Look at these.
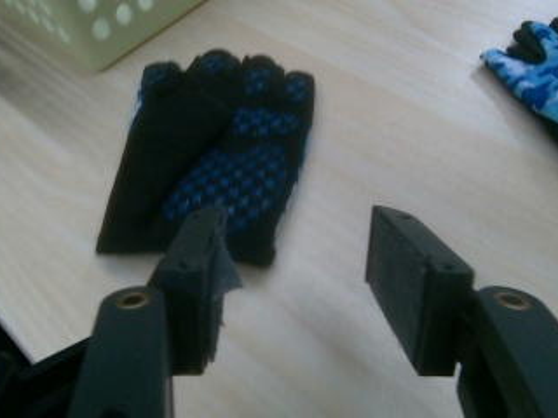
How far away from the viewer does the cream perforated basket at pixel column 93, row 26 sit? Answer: Roughly 18.6 cm
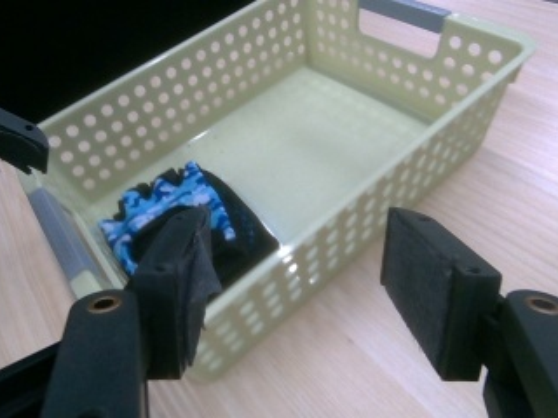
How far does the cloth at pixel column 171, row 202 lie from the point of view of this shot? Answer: Roughly 28.1 cm
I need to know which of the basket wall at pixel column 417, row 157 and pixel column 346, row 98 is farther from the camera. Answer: Pixel column 346, row 98
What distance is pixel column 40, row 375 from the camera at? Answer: Roughly 6.2 cm
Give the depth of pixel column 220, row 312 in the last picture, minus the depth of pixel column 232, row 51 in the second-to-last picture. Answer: -4.7 cm
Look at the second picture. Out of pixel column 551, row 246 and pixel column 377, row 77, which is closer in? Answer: Pixel column 551, row 246
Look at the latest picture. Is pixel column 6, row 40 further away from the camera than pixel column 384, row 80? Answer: Yes
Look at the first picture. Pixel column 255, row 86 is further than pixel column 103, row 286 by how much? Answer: Roughly 4.0 cm
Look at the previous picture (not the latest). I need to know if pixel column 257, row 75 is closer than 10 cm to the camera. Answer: No
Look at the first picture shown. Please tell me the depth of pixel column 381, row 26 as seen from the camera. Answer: Roughly 21.7 cm
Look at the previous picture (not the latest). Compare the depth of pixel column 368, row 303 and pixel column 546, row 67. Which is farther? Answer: Pixel column 546, row 67
